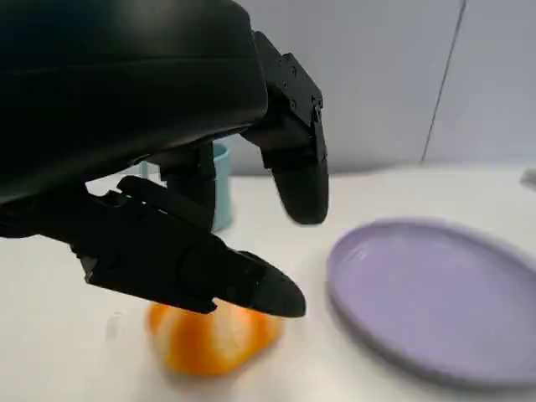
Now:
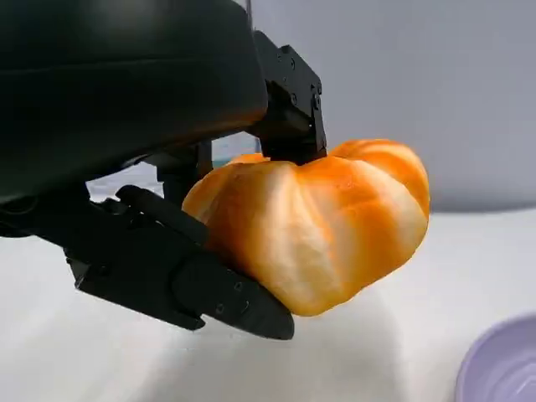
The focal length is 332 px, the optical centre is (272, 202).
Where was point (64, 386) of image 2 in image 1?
[98, 293]
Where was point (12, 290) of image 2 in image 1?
[15, 251]
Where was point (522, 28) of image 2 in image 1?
[371, 28]
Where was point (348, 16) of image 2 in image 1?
[255, 16]
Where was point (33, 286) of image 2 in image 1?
[32, 245]
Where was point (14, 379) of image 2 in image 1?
[59, 296]
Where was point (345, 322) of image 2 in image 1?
[275, 231]
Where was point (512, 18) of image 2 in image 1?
[364, 21]
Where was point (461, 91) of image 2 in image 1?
[338, 71]
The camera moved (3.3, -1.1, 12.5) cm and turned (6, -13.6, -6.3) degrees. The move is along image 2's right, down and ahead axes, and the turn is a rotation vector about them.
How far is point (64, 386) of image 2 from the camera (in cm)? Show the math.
Match in image 1: (98, 293)
Lens distortion: small
With the camera's turn undone = (98, 293) rotated by (-6, 13.6, 6.3) degrees = (175, 307)
Disparity in x = 175 - 64 = 111 px
Pixels from centre = 175 - 272 = -97 px
Depth = (focal length * move right - pixels from centre * move ahead) / disparity = (332 * 3.3 - (-97) * 12.5) / 111 = (1095.6 - (-1212.5)) / 111 = 2308.1 / 111 = 20.8 cm
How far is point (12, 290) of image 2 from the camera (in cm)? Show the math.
Match in image 1: (15, 251)
Lens distortion: small
With the camera's turn undone = (15, 251) rotated by (-6, 13.6, 6.3) degrees = (115, 257)
Disparity in x = 115 - 12 = 103 px
Pixels from centre = 115 - 272 = -157 px
Depth = (focal length * move right - pixels from centre * move ahead) / disparity = (332 * 3.3 - (-157) * 12.5) / 103 = (1095.6 - (-1962.5)) / 103 = 3058.1 / 103 = 29.7 cm
